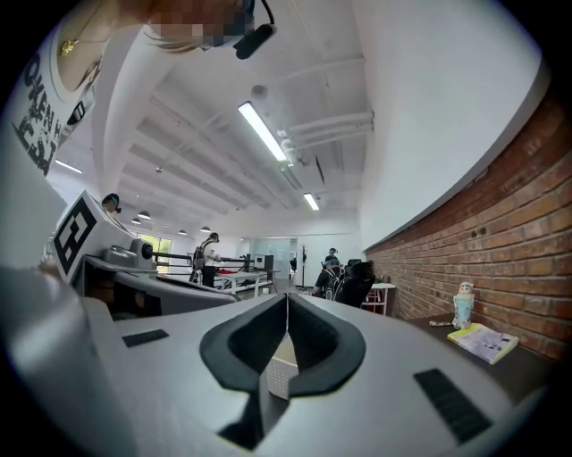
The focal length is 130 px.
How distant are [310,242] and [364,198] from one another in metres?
2.717

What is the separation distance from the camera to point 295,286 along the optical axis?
198.56 inches

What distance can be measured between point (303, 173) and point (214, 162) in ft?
8.476

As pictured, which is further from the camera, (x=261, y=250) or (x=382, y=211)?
(x=261, y=250)

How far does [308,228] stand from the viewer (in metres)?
5.346

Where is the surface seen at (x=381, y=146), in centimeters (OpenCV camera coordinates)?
(116.2, -100.3, 130.9)

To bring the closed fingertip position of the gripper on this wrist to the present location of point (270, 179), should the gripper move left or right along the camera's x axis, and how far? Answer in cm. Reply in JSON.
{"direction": "left", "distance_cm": 51.6}

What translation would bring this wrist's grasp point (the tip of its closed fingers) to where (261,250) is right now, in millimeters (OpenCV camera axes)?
(-1060, 889, 5435)

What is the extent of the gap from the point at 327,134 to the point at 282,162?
3.477ft

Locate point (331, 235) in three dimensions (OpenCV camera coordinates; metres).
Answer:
(1.714, 0.280, 5.057)

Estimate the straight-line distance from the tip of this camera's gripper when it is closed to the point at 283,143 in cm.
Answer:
221.3

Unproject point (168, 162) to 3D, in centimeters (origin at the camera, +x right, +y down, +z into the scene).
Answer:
(-356.8, -196.8, 304.1)

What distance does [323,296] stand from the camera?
5.216 ft

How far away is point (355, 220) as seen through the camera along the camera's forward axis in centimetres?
484.6

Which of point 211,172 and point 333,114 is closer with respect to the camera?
point 333,114

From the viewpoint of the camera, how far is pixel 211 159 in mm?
3179

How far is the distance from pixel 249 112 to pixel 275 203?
4339 millimetres

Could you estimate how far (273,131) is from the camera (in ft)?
6.863

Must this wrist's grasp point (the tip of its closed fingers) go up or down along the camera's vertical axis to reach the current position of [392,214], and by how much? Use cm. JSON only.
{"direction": "up", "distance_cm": 20.5}

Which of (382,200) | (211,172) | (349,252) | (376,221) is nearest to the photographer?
(382,200)

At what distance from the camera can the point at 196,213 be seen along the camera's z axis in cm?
563.0

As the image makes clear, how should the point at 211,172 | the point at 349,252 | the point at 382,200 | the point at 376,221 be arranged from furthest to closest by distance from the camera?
1. the point at 349,252
2. the point at 211,172
3. the point at 376,221
4. the point at 382,200

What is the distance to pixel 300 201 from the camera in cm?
546.5

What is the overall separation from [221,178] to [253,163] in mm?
1318

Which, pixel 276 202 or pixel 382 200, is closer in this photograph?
pixel 382 200

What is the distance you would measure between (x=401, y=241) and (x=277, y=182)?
373.5 centimetres

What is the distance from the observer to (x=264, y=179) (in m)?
4.064
